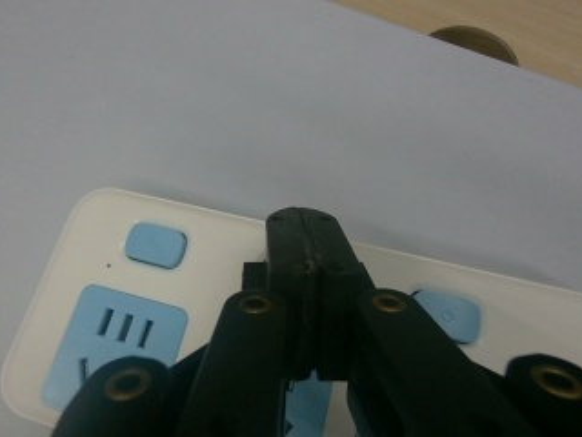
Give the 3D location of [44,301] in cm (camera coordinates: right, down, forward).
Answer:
(-7.3, 2.5, 11.2)

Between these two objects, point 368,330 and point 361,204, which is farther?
point 361,204

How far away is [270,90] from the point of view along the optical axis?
0.173 meters

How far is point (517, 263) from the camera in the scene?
0.145m

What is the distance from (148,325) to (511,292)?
10.1 cm

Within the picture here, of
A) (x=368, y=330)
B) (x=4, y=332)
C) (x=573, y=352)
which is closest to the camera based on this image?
(x=368, y=330)

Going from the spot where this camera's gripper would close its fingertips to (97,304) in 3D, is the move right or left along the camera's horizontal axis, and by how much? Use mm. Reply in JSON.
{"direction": "left", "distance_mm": 57}

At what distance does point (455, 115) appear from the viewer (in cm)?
16.7

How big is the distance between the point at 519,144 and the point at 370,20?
0.086 metres

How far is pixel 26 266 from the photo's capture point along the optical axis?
0.476 ft

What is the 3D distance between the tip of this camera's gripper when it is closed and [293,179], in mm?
51

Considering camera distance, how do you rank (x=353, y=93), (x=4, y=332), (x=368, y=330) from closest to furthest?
(x=368, y=330), (x=4, y=332), (x=353, y=93)

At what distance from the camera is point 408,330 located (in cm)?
6.6

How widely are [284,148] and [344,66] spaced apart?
49 mm

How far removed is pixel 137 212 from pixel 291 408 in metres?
0.073

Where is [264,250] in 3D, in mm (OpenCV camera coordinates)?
(-8, 9, 115)

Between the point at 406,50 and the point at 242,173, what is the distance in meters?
0.093

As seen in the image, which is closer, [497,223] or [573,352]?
[573,352]

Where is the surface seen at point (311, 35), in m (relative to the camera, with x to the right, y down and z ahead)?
(0.009, -0.085, 0.184)

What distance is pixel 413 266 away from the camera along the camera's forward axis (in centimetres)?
11.4

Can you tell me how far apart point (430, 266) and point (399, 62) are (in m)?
0.104

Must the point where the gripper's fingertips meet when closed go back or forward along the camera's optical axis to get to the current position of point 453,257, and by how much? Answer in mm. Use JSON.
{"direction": "forward", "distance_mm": 33}

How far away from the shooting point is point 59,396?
102 mm

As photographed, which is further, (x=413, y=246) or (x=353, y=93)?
(x=353, y=93)

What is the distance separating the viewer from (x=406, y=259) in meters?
0.115

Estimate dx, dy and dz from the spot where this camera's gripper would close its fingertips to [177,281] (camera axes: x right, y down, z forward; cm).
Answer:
(-3.4, 1.0, 0.1)

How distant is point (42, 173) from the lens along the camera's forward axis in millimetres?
160
